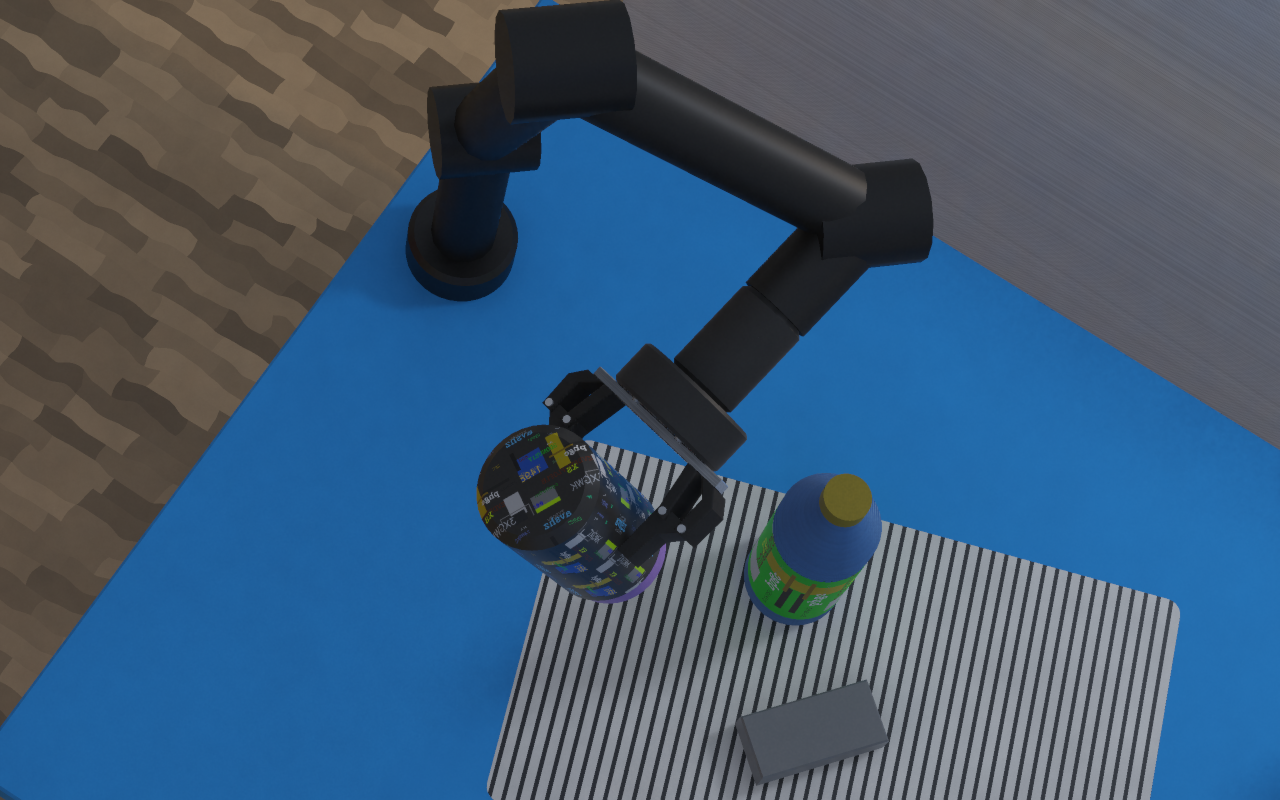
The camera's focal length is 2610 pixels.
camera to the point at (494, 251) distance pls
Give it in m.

1.75 m

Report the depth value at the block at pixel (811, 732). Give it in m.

1.68 m

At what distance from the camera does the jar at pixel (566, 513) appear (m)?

1.34 m

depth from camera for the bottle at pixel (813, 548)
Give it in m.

1.60 m

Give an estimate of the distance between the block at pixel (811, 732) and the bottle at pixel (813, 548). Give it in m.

0.14 m

